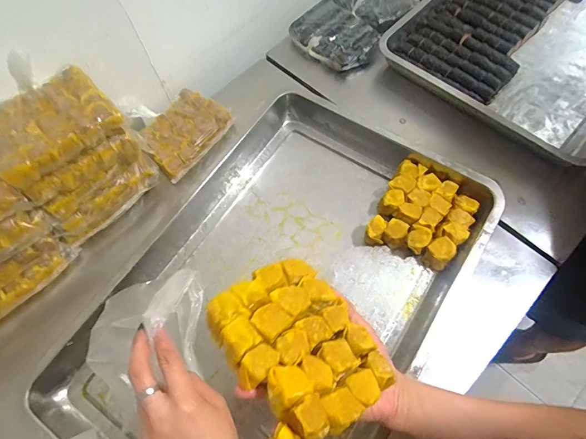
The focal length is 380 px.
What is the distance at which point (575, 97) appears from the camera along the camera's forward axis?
0.642 metres

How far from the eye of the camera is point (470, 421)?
1.117 feet

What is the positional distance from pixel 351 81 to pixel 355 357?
0.515m

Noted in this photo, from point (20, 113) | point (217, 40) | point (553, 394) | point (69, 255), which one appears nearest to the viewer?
point (20, 113)

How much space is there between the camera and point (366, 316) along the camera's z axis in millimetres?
520

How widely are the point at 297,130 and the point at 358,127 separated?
110mm

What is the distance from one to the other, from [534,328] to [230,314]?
84.4 centimetres

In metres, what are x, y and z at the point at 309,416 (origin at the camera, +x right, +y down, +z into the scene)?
(0.013, 0.152, 0.290)

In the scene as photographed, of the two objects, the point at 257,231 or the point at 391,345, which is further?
the point at 257,231

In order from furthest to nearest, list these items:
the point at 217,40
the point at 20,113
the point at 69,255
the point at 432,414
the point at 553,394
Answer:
1. the point at 553,394
2. the point at 217,40
3. the point at 69,255
4. the point at 20,113
5. the point at 432,414

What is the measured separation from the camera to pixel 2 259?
48.4 cm

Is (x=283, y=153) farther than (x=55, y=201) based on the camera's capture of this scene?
Yes

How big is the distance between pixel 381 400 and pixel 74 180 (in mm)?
452

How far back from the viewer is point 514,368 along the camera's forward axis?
3.937ft

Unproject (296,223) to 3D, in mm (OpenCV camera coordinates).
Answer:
(6, 6, 574)

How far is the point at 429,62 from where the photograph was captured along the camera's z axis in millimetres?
667

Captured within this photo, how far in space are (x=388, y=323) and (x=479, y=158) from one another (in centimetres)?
33.4

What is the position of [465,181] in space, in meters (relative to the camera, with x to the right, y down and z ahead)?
(0.252, -0.055, 0.549)

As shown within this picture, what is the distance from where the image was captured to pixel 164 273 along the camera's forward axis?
0.544m

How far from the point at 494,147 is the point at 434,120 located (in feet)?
0.355

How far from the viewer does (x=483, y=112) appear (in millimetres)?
591

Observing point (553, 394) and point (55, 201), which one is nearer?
point (55, 201)

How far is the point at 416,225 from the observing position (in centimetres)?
52.9
